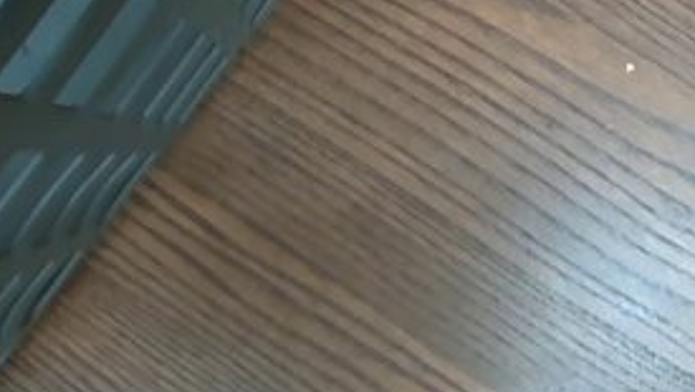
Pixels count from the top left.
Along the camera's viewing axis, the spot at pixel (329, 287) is 11 inches out.
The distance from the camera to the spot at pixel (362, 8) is 11 inches.
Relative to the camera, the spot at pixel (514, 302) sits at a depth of 11 inches.
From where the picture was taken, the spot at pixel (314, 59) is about 11 inches away.
